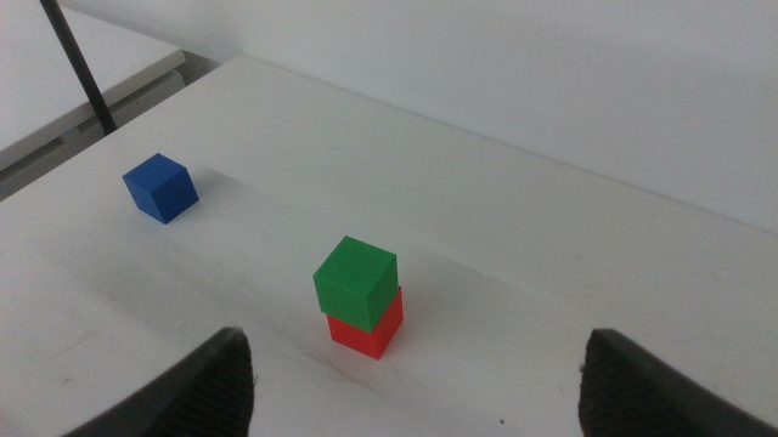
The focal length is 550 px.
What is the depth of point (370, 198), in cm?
64.8
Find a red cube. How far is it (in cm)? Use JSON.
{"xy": [375, 341], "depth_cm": 48.2}
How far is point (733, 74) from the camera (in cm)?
50.7
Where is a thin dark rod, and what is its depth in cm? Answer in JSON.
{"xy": [79, 63], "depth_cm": 73.4}
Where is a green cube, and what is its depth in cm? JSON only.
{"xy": [356, 277], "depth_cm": 44.3}
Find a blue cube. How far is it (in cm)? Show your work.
Location: (159, 187)
Edge pixels: (145, 162), (179, 213)
Apparent size = sqrt((179 - 145)^2 + (213 - 162)^2) = 61 px
Physical size ≈ 6.7 cm
Distance from the camera = focal length * physical size / apparent size = 550 * 6.7 / 61 = 60.4 cm
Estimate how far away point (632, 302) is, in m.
0.537
